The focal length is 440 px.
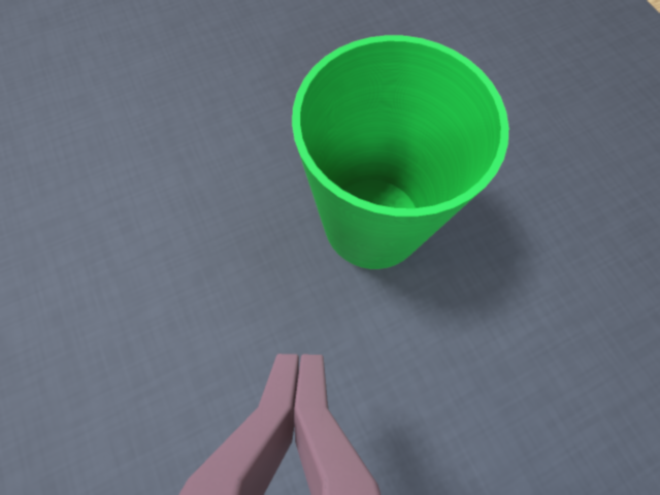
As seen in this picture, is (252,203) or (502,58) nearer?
(252,203)

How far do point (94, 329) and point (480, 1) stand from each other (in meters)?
0.350

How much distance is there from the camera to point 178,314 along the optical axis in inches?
9.76

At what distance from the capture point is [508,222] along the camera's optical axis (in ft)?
0.889

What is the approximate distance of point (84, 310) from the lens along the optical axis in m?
0.248

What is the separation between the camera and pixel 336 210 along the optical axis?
0.181m

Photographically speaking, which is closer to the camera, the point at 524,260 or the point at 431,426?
the point at 431,426

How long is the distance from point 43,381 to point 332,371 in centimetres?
15.3

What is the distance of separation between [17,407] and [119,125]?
0.177m

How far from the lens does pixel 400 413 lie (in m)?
0.231

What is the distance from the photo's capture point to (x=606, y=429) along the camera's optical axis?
230mm

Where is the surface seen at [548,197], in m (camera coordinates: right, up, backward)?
(0.137, 0.031, -0.277)

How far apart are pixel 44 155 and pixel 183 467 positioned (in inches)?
8.30

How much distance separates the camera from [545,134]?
11.58 inches

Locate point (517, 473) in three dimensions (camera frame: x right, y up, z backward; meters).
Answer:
(0.094, -0.114, -0.222)

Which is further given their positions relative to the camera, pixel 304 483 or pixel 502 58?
pixel 502 58

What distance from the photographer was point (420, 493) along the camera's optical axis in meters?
0.218
